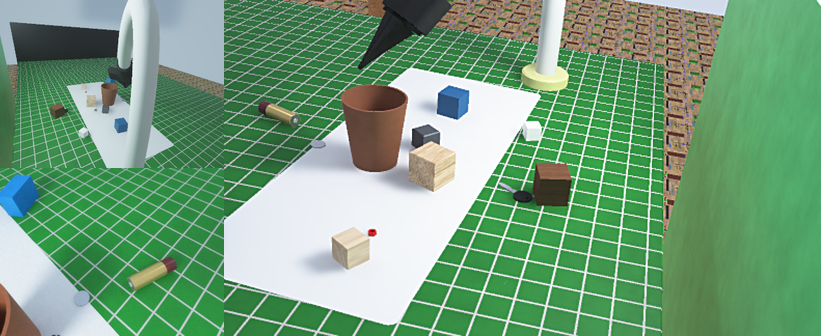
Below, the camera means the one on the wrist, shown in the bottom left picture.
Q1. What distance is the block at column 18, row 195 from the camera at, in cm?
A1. 31.6

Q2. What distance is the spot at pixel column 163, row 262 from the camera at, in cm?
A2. 23.8

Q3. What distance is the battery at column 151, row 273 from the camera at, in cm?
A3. 23.0

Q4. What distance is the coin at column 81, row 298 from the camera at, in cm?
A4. 23.2

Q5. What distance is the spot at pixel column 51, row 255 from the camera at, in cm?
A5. 28.0

